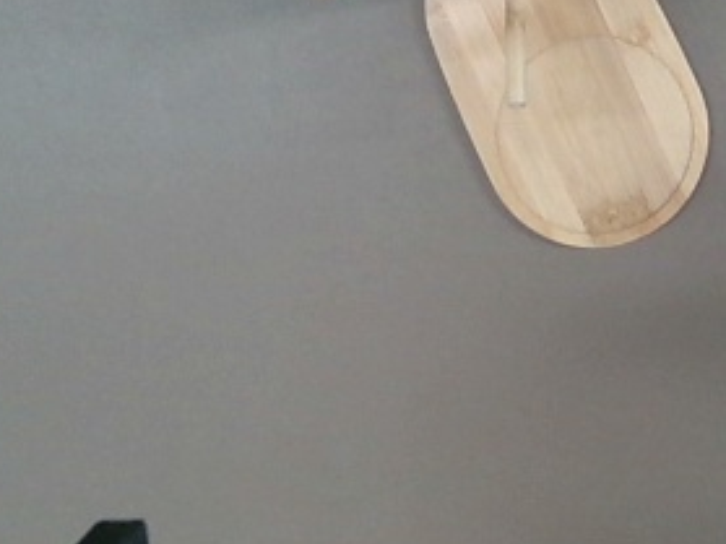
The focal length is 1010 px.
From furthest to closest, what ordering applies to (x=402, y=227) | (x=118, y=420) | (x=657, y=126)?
(x=118, y=420)
(x=402, y=227)
(x=657, y=126)

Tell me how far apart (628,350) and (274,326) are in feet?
0.726

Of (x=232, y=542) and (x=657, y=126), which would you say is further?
(x=232, y=542)

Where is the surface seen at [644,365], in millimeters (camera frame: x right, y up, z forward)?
(177, -59, 623)

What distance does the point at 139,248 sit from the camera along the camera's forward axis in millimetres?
646

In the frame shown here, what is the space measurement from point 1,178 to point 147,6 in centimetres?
13.8

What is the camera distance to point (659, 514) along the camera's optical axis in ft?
2.094

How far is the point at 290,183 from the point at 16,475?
0.255m

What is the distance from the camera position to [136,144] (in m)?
0.635

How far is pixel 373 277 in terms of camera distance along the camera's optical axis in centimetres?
63.3

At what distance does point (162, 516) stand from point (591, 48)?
39.8cm

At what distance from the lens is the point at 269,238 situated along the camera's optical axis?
636 millimetres

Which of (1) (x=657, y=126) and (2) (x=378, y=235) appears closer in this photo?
(1) (x=657, y=126)

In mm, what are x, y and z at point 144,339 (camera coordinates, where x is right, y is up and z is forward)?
(-133, -41, 656)

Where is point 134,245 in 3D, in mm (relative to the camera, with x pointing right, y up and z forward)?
(-138, 17, 646)

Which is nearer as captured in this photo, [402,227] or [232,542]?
[402,227]

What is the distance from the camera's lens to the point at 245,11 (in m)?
0.614

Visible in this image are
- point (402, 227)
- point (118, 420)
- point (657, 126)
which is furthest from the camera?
point (118, 420)

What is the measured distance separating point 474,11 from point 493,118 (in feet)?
0.211

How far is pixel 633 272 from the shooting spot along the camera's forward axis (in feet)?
2.013

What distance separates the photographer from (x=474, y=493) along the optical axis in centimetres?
65.0

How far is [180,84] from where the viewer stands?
62.6 centimetres

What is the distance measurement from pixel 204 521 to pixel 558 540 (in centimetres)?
22.6
